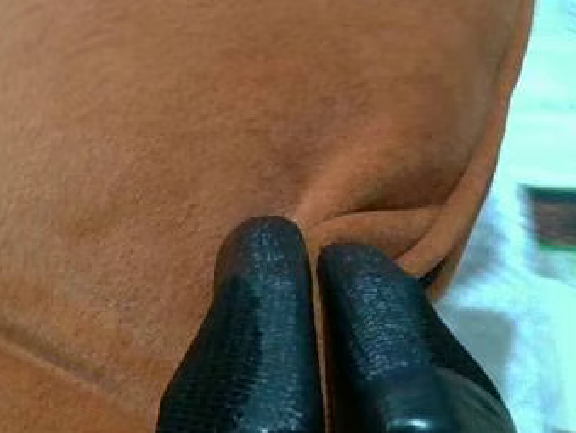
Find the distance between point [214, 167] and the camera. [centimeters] Point [214, 167] sits about 11.3 cm away.
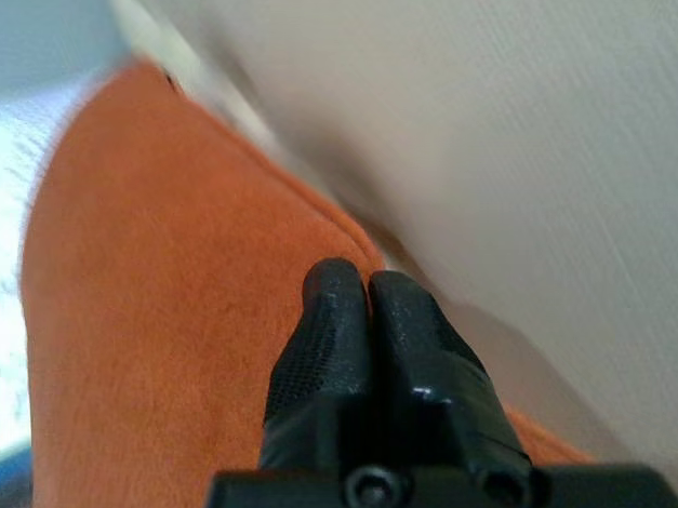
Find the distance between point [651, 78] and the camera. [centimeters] Point [651, 78] sits about 9.3 cm away.
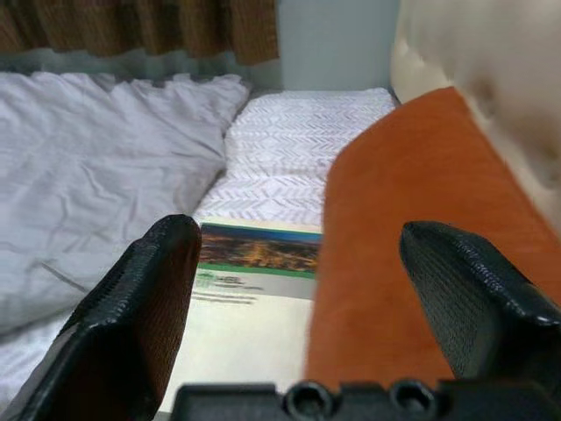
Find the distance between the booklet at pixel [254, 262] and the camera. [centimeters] The booklet at pixel [254, 262] sits about 47.2 cm away.
